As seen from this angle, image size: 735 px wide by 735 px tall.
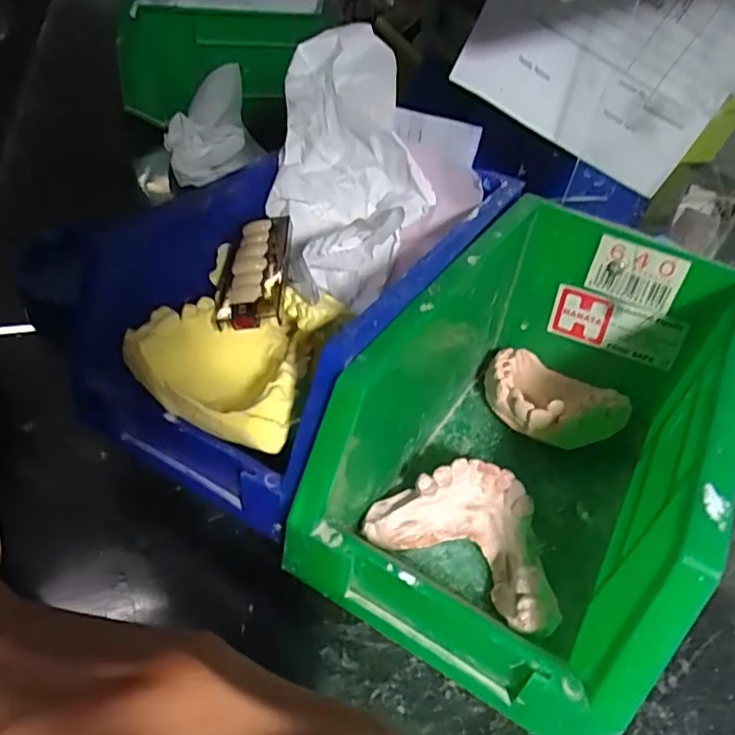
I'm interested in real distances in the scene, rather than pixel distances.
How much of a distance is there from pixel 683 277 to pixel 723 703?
15.3cm

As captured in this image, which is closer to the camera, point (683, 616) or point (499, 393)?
point (683, 616)

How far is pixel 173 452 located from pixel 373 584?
8.3cm

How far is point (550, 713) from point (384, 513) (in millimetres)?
81

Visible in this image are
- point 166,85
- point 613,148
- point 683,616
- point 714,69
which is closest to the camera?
point 683,616

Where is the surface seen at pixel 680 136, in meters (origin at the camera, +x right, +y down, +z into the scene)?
(0.132, -0.097, 0.250)

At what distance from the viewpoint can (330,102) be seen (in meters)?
0.26

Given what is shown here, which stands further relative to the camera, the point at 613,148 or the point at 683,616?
the point at 613,148

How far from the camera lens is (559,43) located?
0.25m

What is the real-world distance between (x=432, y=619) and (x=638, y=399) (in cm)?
15.6

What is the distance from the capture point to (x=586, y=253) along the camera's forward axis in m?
0.25

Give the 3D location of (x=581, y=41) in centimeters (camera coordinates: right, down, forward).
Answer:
(8.8, -13.5, 24.6)

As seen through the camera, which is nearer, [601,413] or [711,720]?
[711,720]

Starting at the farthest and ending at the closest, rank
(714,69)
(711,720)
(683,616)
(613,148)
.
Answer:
(613,148)
(714,69)
(711,720)
(683,616)

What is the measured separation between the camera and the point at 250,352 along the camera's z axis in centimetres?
22.0

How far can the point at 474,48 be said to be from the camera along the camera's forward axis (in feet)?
0.83

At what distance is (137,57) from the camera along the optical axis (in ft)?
1.86

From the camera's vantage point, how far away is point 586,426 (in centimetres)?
24.7

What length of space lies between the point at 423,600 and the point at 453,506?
0.06m

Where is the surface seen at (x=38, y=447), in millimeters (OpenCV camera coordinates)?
(-132, 32, 239)

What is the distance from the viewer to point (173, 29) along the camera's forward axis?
1.576 feet

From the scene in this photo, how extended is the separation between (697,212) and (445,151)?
0.639ft

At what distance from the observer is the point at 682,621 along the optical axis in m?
0.14
